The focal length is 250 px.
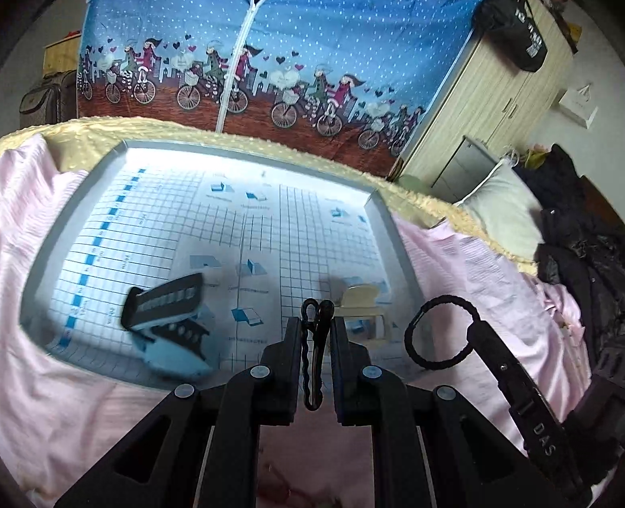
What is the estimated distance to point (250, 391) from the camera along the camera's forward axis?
0.067 meters

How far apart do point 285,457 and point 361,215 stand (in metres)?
0.292

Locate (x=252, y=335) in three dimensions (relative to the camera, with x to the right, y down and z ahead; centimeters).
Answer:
(-4.6, 6.3, 18.0)

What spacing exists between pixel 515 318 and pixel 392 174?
3.120ft

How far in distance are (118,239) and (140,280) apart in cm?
5.1

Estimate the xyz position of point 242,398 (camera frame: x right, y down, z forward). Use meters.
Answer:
(-0.021, 0.044, 0.064)

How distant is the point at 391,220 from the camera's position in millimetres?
291

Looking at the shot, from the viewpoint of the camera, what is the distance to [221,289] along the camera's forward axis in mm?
191

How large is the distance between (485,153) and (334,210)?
98.0 centimetres

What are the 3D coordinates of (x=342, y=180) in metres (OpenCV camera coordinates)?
(0.039, -0.097, 0.314)

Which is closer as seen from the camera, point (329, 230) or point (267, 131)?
point (329, 230)

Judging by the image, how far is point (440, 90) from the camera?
30.34 inches

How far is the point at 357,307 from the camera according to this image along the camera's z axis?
192 mm

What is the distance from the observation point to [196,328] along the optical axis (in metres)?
0.126

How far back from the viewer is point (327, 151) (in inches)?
36.60

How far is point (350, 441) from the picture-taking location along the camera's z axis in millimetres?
145

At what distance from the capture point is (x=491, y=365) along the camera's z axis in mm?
111

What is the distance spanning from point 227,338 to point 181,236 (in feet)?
0.339

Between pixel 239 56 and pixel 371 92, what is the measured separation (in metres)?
0.480

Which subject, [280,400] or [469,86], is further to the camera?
[469,86]

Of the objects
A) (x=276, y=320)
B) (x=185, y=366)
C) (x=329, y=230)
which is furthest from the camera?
(x=329, y=230)

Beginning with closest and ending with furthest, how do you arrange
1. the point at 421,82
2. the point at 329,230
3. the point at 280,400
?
the point at 280,400
the point at 329,230
the point at 421,82

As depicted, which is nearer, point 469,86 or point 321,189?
point 321,189
